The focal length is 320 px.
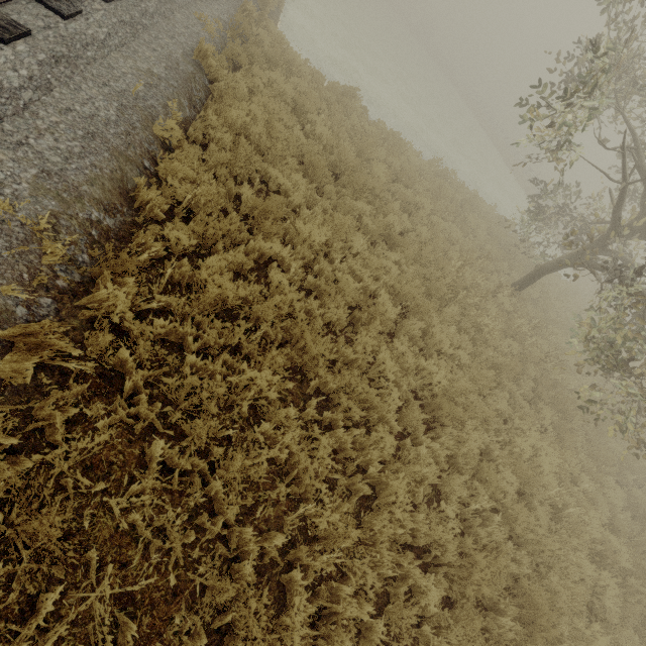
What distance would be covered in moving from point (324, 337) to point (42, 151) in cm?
420

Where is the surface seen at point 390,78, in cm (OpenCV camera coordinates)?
(505, -1841, 2430)

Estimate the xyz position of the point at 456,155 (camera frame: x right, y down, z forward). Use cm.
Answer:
(923, -1152, 2228)

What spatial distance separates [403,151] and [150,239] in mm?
11186

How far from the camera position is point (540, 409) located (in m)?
8.27

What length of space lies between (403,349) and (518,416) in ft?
11.4

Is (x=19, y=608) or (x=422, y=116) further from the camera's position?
(x=422, y=116)

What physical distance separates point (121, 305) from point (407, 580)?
15.0ft

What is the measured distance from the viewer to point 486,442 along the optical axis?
628 cm

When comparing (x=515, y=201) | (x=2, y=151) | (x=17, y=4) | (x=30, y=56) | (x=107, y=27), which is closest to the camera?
(x=2, y=151)

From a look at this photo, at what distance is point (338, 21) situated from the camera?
2470 centimetres

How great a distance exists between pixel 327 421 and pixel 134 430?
2325mm

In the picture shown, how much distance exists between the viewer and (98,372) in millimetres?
3338

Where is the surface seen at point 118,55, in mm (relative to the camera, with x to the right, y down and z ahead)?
(-3372, -4421, 5328)

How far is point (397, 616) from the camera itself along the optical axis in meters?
3.55

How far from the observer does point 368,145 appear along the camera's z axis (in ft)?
33.1

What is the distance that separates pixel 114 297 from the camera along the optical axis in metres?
3.44

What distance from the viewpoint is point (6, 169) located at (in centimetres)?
331

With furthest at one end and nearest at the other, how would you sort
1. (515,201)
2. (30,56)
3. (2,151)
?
1. (515,201)
2. (30,56)
3. (2,151)

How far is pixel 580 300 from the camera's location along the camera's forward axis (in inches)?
658

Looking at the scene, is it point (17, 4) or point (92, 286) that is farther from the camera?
point (17, 4)

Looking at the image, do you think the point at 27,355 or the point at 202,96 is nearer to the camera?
the point at 27,355
